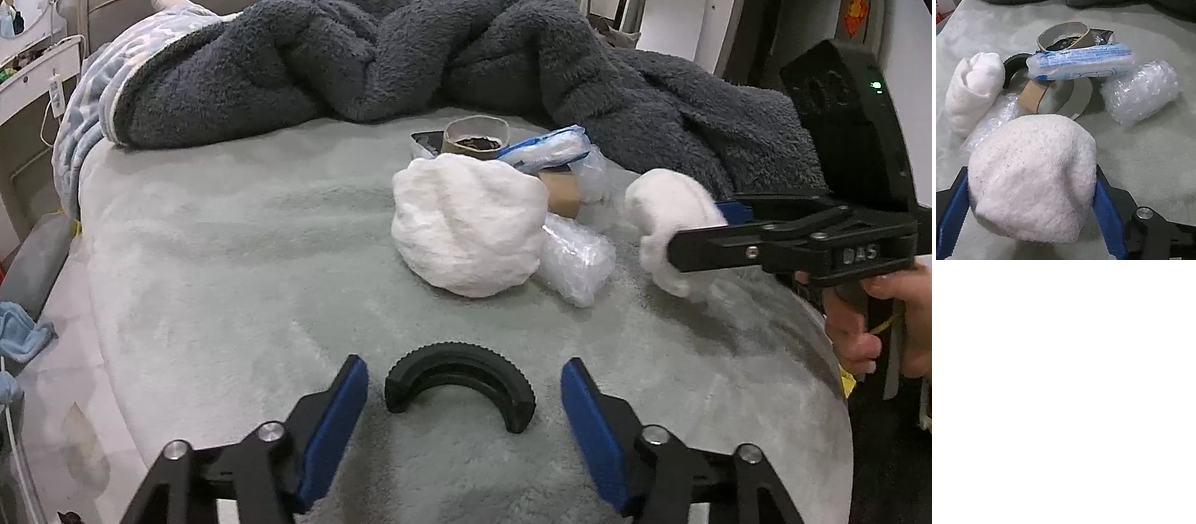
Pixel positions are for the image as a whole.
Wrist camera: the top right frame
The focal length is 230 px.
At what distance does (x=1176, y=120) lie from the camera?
0.556 ft

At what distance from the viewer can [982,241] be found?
0.135 m

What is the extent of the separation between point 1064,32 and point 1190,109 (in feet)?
0.479

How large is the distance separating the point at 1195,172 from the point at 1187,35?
0.579 ft

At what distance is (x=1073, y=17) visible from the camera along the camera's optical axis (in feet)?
0.955

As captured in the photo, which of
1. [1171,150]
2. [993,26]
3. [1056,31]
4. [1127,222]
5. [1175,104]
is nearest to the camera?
[1127,222]

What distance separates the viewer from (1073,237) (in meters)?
0.100

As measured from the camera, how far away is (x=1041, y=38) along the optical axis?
0.218m

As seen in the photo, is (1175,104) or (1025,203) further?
(1175,104)

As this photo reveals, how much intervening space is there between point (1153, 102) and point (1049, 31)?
12.9 centimetres

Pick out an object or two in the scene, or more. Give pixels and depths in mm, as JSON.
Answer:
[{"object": "blue-printed plastic sleeve", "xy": [1079, 65], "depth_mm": 148}, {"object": "white fluffy wad", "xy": [1034, 178], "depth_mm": 93}, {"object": "cardboard tape core", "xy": [1064, 35], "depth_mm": 228}]

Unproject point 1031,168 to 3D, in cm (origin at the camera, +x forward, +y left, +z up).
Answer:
(9.4, 1.4, -1.6)

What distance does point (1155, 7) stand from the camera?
28.1 cm

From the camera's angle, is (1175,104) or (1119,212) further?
(1175,104)

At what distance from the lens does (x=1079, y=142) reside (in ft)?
0.363

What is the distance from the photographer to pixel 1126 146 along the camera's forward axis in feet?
0.538

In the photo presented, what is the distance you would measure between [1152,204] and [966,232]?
0.125 metres

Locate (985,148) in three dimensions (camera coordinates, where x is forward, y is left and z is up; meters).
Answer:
(0.109, 0.039, -0.010)
